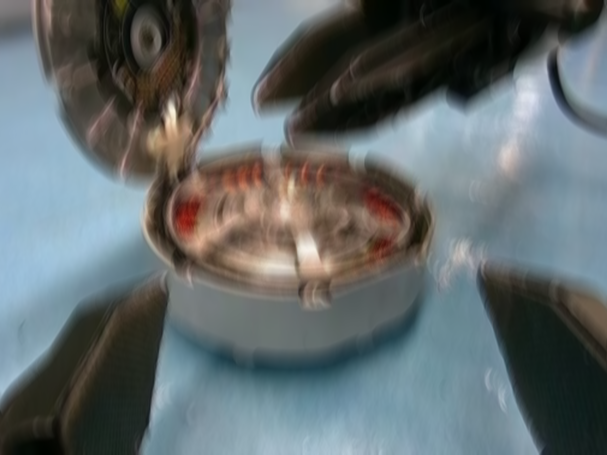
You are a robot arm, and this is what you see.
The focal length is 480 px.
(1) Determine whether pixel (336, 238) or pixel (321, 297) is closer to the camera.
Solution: pixel (321, 297)
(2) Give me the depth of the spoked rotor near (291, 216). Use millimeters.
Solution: 144
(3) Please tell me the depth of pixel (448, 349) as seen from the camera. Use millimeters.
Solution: 146
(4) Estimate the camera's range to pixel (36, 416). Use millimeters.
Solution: 59
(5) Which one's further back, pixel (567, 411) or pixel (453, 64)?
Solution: pixel (453, 64)
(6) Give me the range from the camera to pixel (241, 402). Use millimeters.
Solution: 127
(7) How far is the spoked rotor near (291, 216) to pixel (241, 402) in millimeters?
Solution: 55
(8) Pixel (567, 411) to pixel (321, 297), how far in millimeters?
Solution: 58
